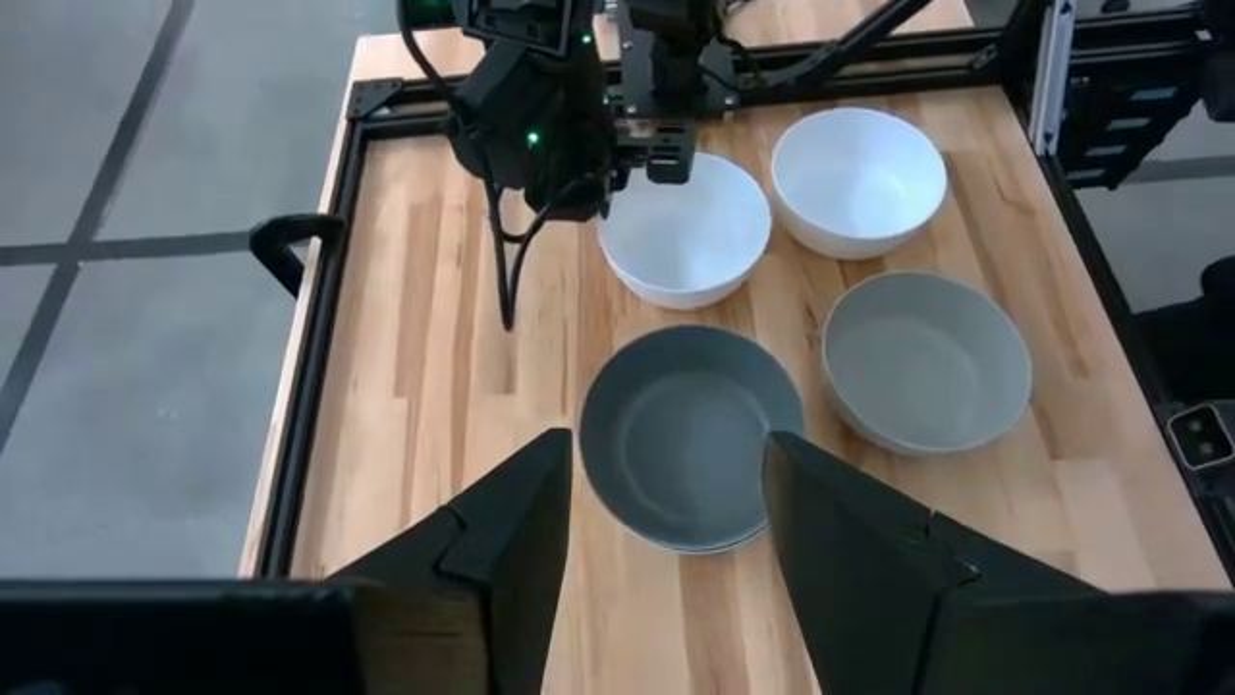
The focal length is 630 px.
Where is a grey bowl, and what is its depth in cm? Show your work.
Position in the image: (691, 394)
Edge pixels: (646, 540), (724, 332)
Size in pixels = √((724 − 646)² + (540 − 332)²) = 222 px
Real size ≈ 16.8 cm
Distance = focal length × real size / size in pixels = 630 × 16.8 / 222 = 47.7 cm
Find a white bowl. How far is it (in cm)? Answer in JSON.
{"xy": [859, 172], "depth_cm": 63.4}
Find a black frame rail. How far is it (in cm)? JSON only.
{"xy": [1139, 49], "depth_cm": 68.1}
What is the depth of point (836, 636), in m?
0.080
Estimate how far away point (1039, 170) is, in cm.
64.2
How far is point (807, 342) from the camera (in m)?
0.574
